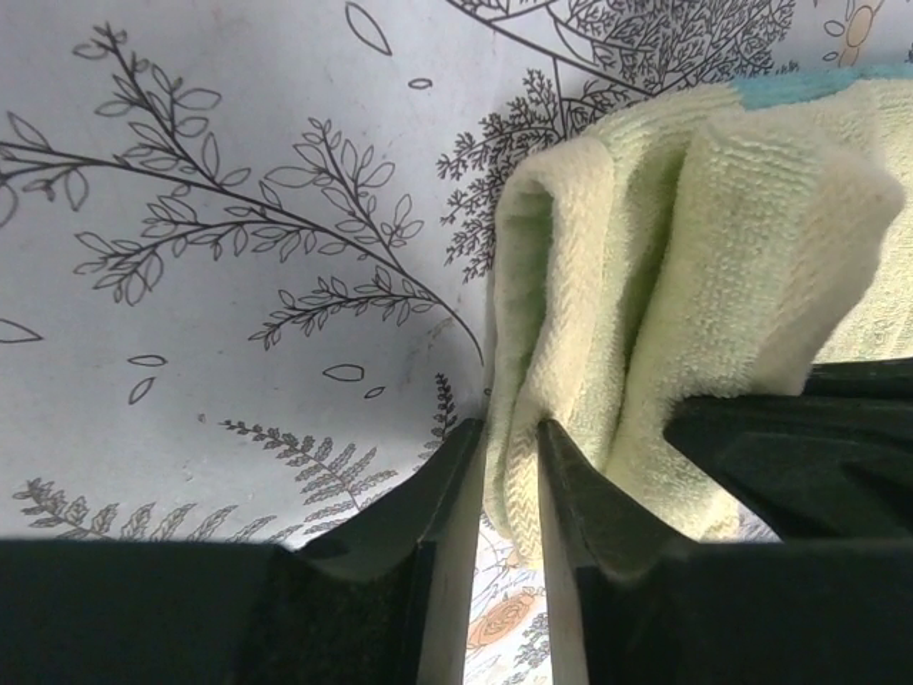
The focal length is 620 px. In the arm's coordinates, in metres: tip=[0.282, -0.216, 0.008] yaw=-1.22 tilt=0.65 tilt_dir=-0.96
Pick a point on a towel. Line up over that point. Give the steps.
Towel: pixel (715, 250)
Going straight down, the gripper lands at: (508, 429)
Error right in the picture ≈ 0.032 m
Error up in the picture ≈ 0.050 m
Picture right, in the arm's axes = (cos(yaw), sin(yaw)) = (cos(-1.22), sin(-1.22)) = (0.344, -0.939)
Picture up, in the arm's axes = (-sin(yaw), cos(yaw)) = (0.939, 0.344)
Move = error right × picture right + error up × picture up = 0.032 × (0.344, -0.939) + 0.050 × (0.939, 0.344) = (0.058, -0.013) m
Target = tip + move = (0.282, -0.216) + (0.058, -0.013) = (0.340, -0.229) m
Distance to move = √(0.058² + (-0.013)²) = 0.059 m
Lined up before the move (within 0.02 m)? 0.059 ≥ 0.02, so no
